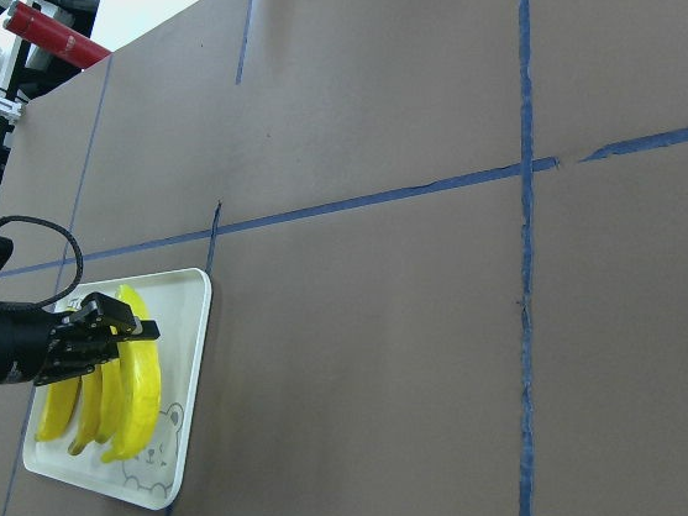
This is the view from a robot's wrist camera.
Operator: Determine the distance from point (460, 19) to point (63, 101). Measure in centimetres. Round it.
Robot: about 93 centimetres
Operator: What is the distance between the camera and point (576, 266) (centimetres)? Round it.
Robot: about 40 centimetres
Operator: Which one is closer up, point (232, 326) or point (679, 153)?
Robot: point (679, 153)
Operator: Let me know the depth of point (392, 400). Measure in centimetres. Round it.
Robot: about 48 centimetres
